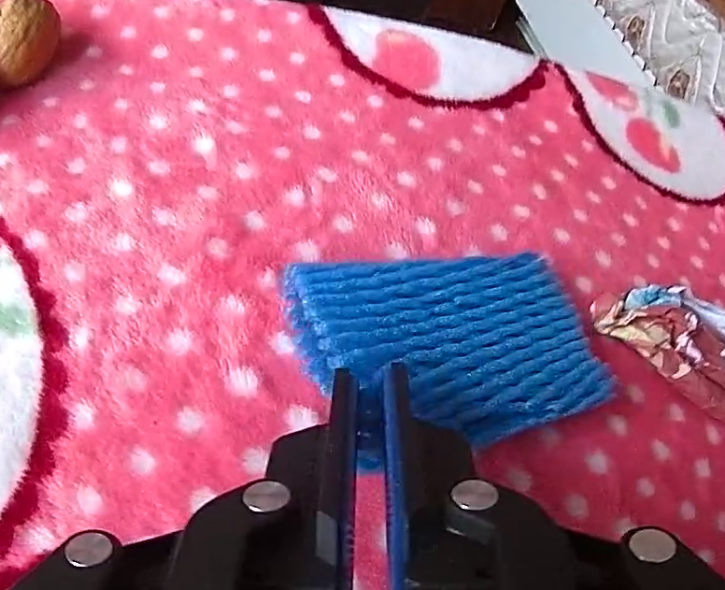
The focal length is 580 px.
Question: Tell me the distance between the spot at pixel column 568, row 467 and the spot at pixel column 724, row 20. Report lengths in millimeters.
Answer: 728mm

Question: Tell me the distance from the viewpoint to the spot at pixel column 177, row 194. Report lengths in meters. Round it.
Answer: 0.17m

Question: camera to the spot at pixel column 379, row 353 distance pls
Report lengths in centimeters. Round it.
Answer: 15cm

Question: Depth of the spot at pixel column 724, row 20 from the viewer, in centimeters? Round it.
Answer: 59cm

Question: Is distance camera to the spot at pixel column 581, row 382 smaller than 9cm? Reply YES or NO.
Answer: NO

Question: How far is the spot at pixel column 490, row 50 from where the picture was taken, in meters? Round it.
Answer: 0.24m

